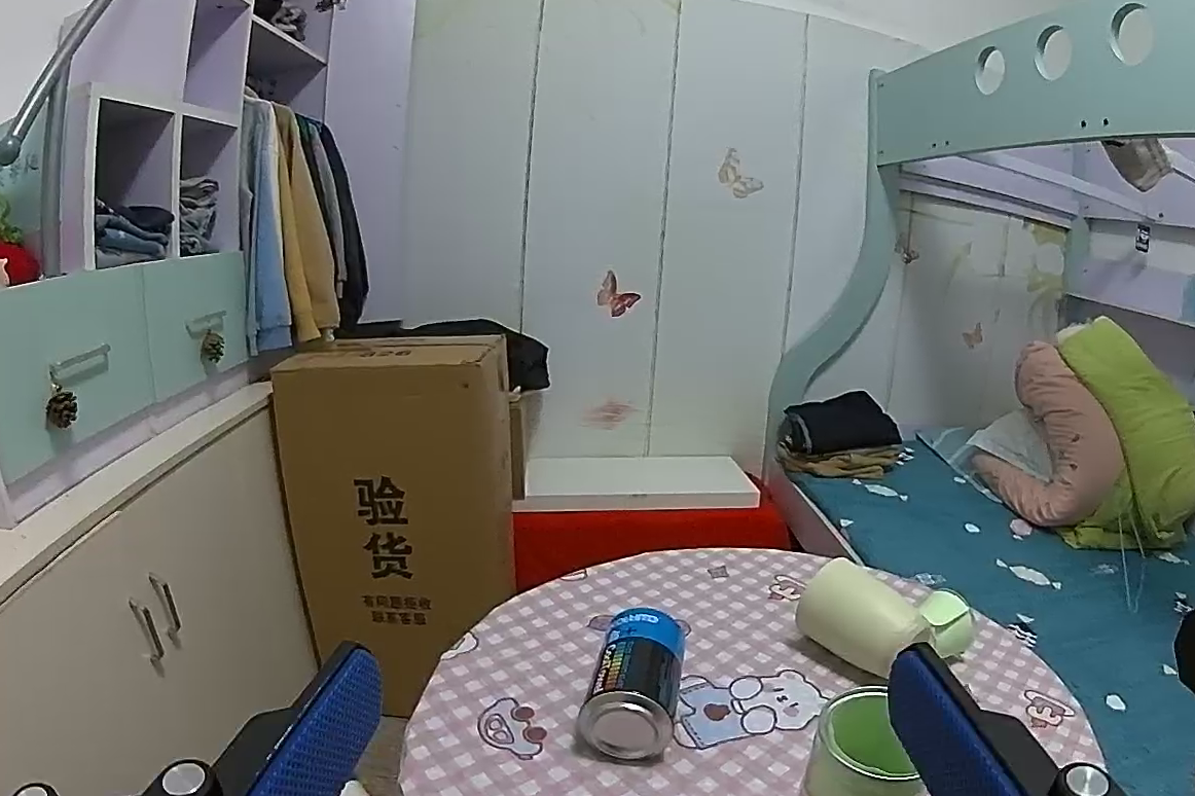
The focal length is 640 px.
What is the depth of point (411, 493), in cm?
119.4
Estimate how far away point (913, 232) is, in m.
1.81
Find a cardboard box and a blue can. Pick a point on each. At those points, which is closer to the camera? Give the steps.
Cardboard box: pixel (393, 436), depth: about 114.5 cm
Blue can: pixel (627, 719), depth: about 40.3 cm
Depths: 40.3 < 114.5
Closer: blue can
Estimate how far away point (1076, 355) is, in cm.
144.3
